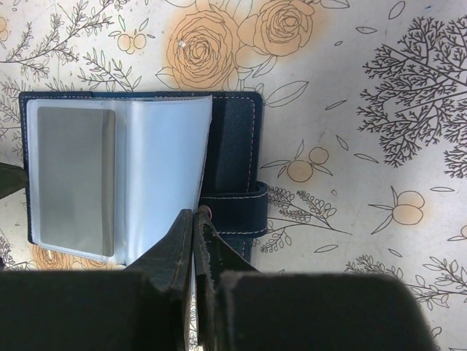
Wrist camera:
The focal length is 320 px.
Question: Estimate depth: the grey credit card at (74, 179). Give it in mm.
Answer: 187 mm.

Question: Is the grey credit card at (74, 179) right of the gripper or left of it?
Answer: Left.

